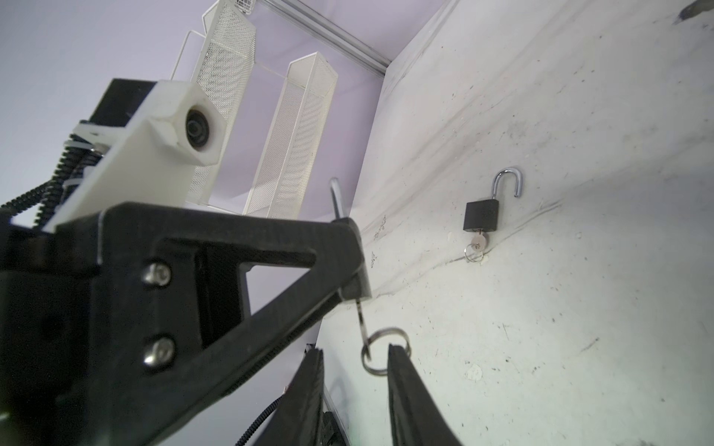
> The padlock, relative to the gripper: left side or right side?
right
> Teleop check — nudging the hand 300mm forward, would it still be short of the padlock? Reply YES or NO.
NO.
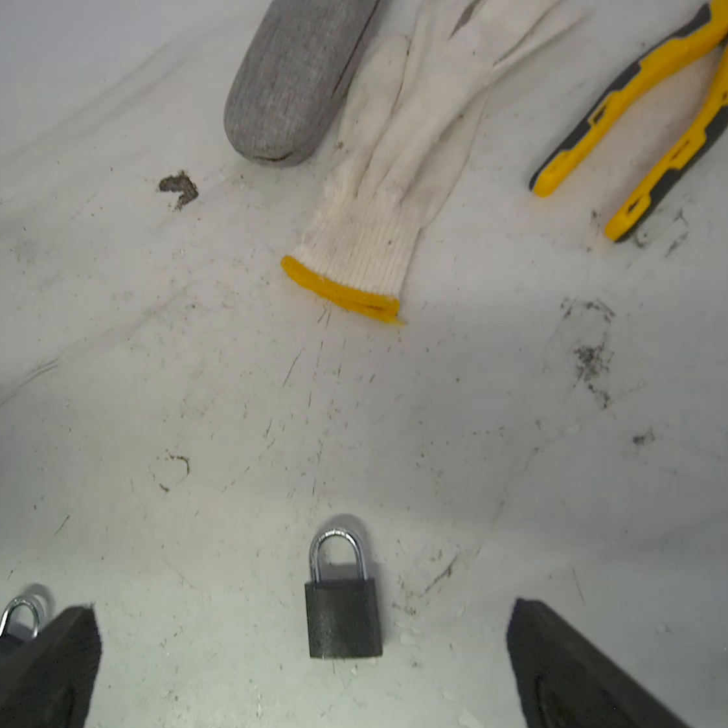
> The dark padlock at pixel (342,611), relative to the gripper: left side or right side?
right
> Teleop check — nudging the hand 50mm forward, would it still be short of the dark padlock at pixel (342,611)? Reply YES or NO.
YES.
